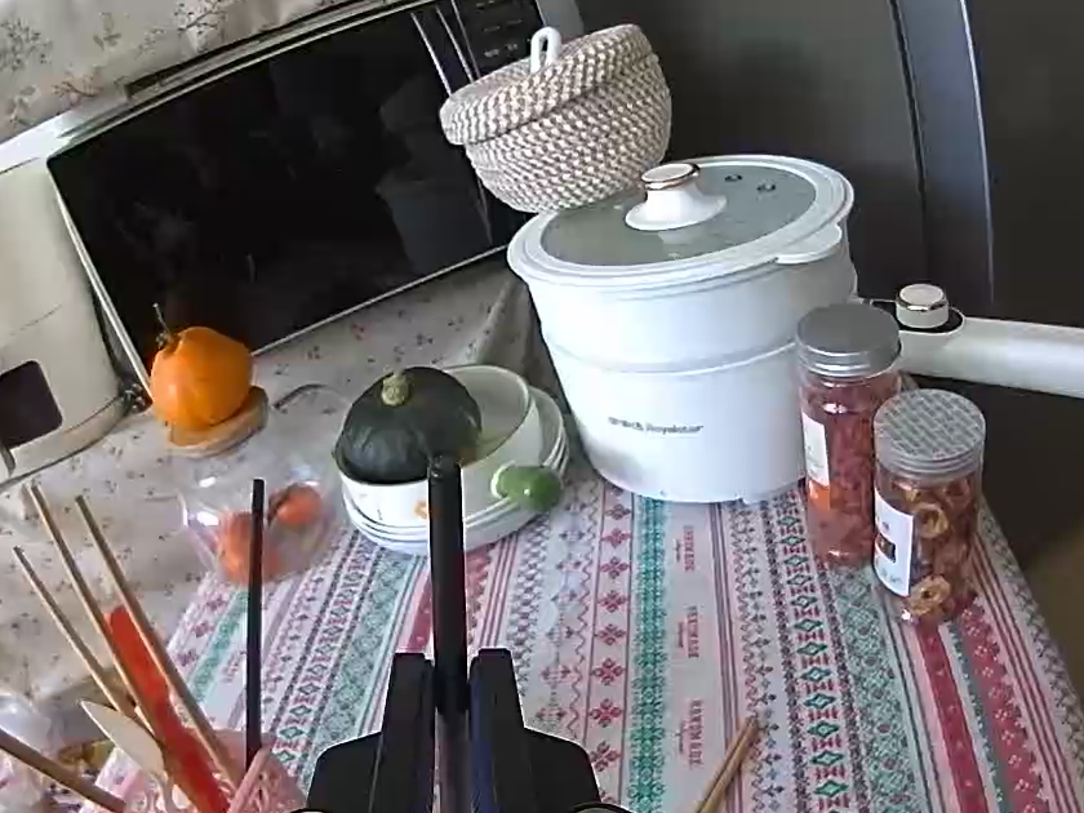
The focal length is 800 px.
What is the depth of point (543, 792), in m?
0.09
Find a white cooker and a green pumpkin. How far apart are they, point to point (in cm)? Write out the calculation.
White cooker: pixel (676, 288), depth: about 41.4 cm
Green pumpkin: pixel (418, 417), depth: about 54.3 cm
Offset across the image: about 15.9 cm
Depth offset = 54.3 - 41.4 = 12.9 cm
Distance = sqrt(offset across the image^2 + depth offset^2) = sqrt(15.9^2 + 12.9^2) = 20.5 cm
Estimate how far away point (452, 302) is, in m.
0.76
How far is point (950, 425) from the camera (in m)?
0.33
